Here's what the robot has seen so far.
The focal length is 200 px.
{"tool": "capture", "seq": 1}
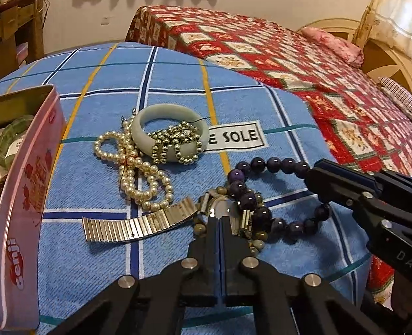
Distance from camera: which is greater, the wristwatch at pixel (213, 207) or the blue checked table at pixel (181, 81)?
blue checked table
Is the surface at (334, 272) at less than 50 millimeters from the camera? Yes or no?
No.
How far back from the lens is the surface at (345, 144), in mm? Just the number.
260
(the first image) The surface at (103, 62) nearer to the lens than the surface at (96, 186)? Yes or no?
No.
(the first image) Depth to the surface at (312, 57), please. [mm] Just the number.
727
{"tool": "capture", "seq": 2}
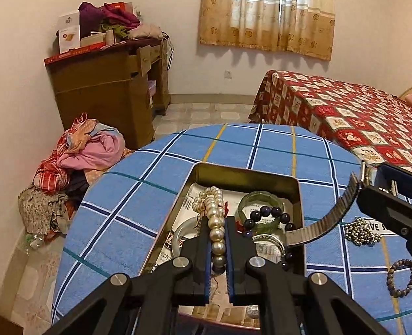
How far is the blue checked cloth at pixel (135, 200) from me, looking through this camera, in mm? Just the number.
272
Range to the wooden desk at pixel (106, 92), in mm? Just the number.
1003
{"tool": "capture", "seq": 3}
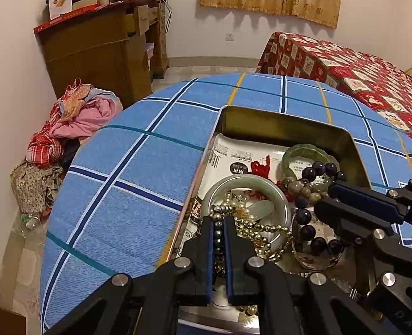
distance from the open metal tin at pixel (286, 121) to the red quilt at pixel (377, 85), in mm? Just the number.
596
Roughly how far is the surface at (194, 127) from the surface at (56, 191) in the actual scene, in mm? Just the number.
908
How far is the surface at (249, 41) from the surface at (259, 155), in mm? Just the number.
2109
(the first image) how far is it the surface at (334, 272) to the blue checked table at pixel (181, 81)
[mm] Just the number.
261
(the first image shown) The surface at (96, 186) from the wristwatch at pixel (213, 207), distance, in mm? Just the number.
90
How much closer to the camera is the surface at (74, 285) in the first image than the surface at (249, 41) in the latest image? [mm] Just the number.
1718
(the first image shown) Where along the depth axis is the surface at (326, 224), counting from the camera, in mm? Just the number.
137
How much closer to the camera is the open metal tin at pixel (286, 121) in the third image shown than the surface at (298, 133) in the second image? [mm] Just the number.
229
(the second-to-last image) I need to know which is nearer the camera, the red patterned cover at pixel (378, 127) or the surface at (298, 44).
red patterned cover at pixel (378, 127)
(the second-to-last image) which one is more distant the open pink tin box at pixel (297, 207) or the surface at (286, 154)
surface at (286, 154)
